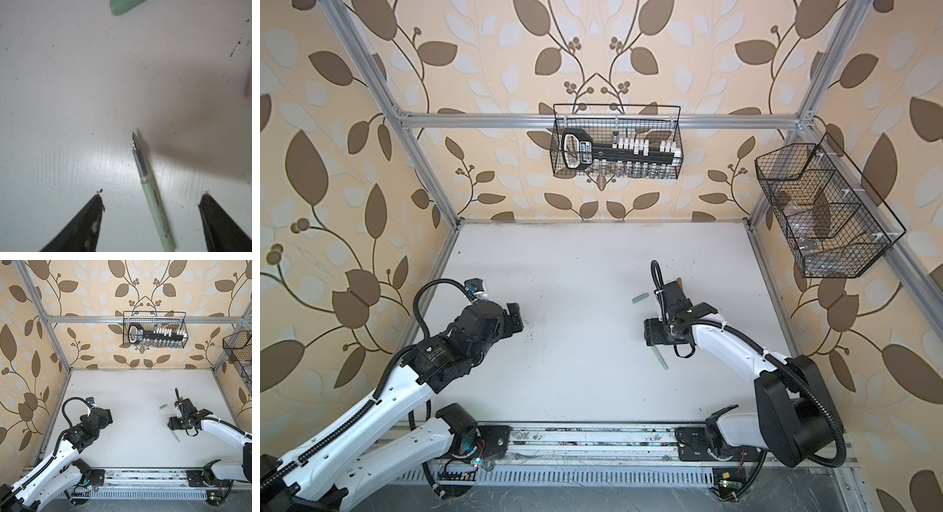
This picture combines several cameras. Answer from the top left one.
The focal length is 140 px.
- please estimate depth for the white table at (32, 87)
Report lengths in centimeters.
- Approx. 17.5 cm
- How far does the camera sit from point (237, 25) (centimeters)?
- Approx. 9.8 cm
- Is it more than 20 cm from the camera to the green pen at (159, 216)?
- No
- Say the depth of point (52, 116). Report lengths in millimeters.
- Approx. 172 mm
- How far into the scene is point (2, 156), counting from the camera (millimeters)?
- Approx. 206 mm
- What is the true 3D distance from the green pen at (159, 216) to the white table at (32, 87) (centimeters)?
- Approx. 18.6 cm
